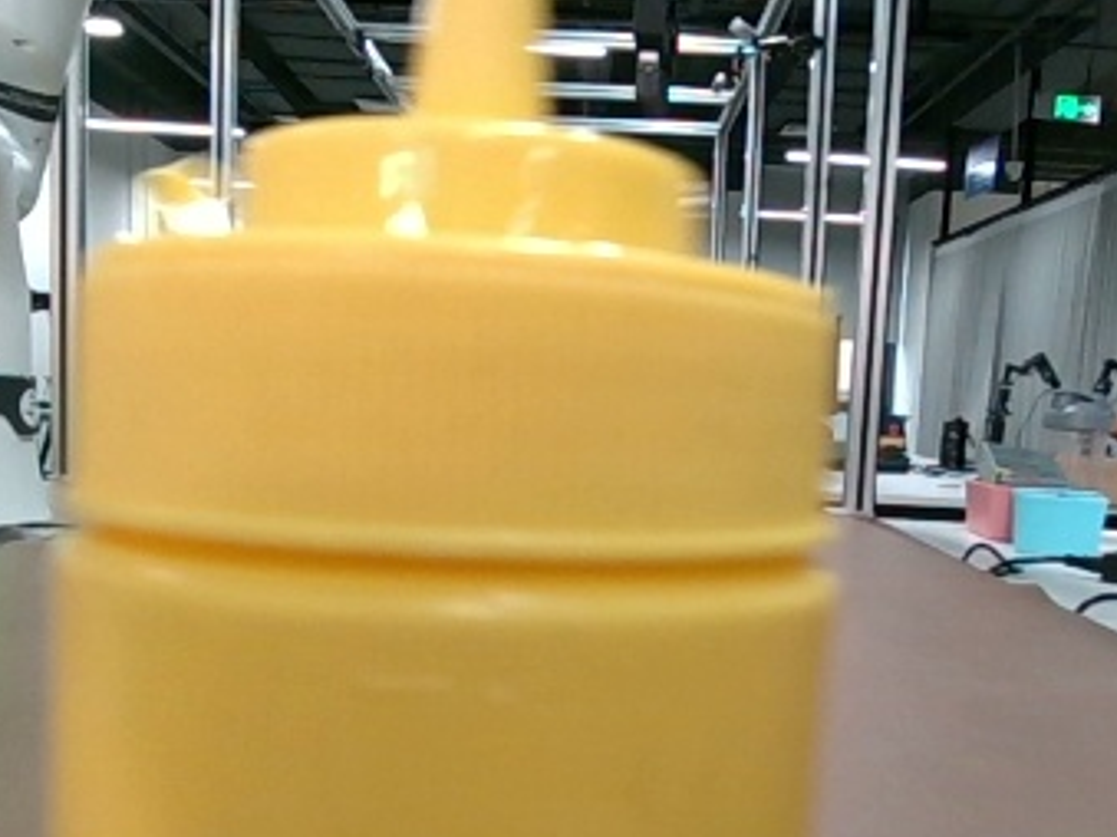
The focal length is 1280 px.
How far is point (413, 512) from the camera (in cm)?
7.8
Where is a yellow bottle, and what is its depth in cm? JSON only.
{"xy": [446, 604], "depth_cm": 7.8}
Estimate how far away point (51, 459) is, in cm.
123.9
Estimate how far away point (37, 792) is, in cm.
47.1
